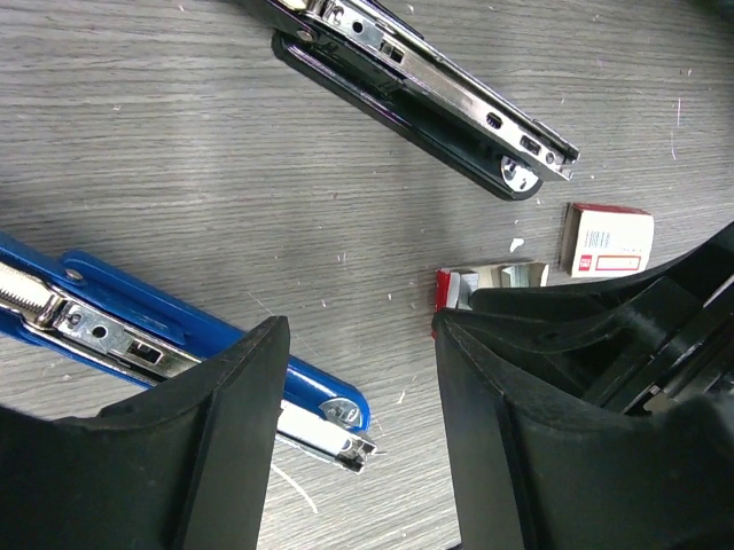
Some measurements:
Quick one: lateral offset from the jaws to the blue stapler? Around 9.0 centimeters to the left.
